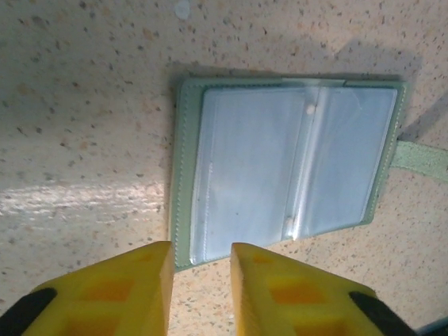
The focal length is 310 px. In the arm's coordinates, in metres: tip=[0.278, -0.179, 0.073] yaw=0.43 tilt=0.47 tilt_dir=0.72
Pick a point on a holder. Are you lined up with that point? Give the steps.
Holder: at (285, 169)
Going straight down, the gripper lands at: (143, 176)
Gap right in the image: about 0.080 m
Gap up in the image: about -0.009 m, ignoring height (the point only appears above the landing spot because of the viewpoint)
Image right, in the arm's axes = (cos(yaw), sin(yaw)) = (cos(0.43), sin(0.43)) = (0.909, 0.417)
Image up, in the arm's axes = (-sin(yaw), cos(yaw)) = (-0.417, 0.909)
Move = gap right * image right + gap up * image up = 0.080 * (0.909, 0.417) + (-0.009) * (-0.417, 0.909) = (0.076, 0.025) m
Goal = tip + move = (0.278, -0.179) + (0.076, 0.025) = (0.354, -0.154) m
Length of the move = sqrt(0.076^2 + 0.025^2) = 0.080 m
Lined up (within 0.02 m)? 0.080 >= 0.02, so no
